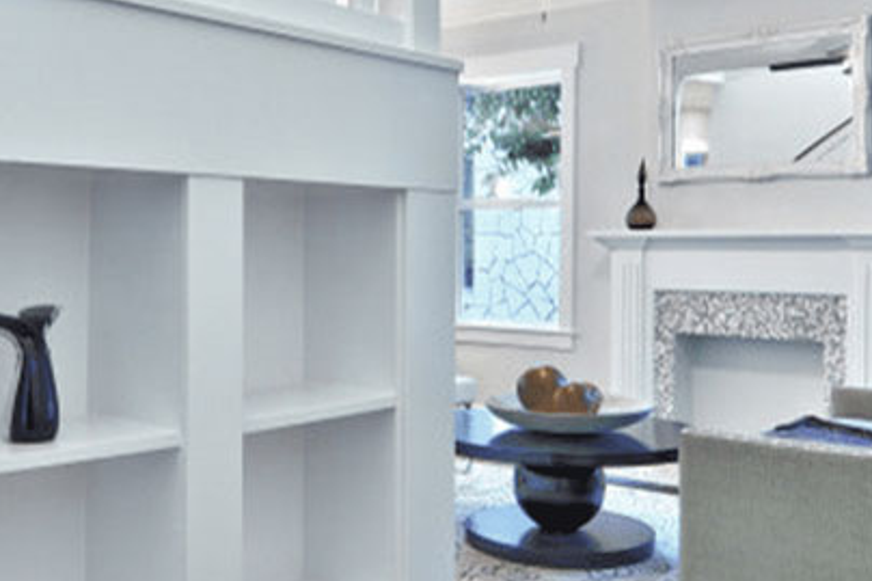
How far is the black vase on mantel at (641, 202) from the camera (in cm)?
551.2
